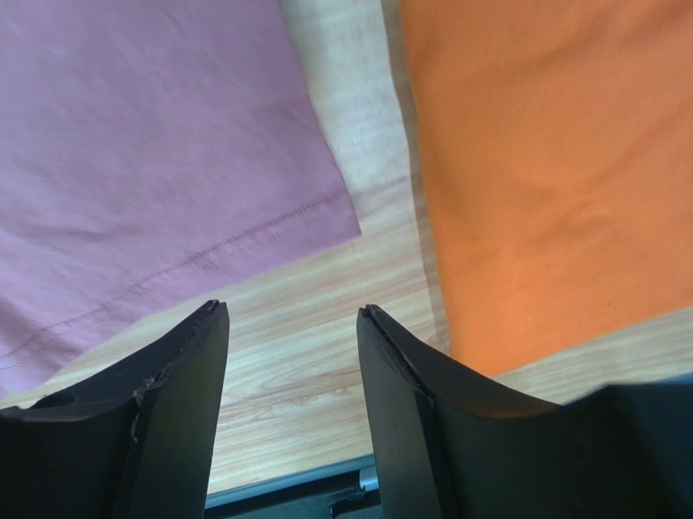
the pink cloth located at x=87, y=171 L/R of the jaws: left
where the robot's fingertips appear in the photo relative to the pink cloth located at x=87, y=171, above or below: below
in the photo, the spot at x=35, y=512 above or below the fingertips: below
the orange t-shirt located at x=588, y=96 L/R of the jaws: right
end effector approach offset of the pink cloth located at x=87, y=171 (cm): 6.8
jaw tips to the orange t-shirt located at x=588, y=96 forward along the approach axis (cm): 5.7
